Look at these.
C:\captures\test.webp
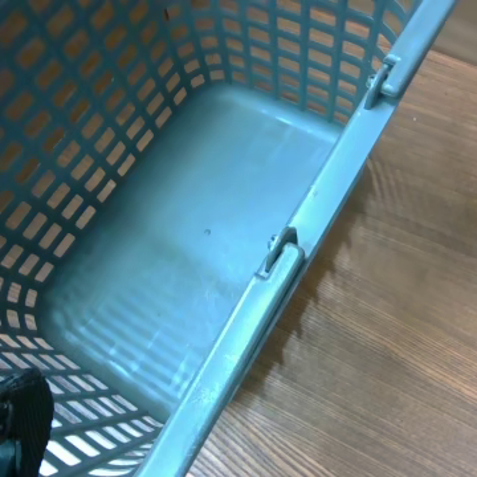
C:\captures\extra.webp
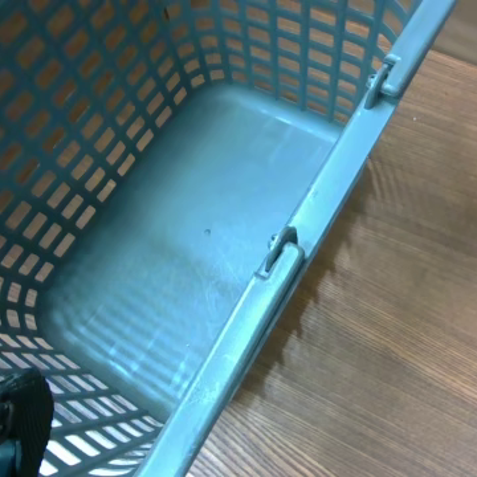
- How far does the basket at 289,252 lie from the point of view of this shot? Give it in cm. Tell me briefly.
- It's roughly 17.5 cm from the lens.
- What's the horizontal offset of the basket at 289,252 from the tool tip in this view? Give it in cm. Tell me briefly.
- Should be 0.6 cm to the right.
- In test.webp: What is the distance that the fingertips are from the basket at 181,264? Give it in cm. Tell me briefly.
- About 36.9 cm.
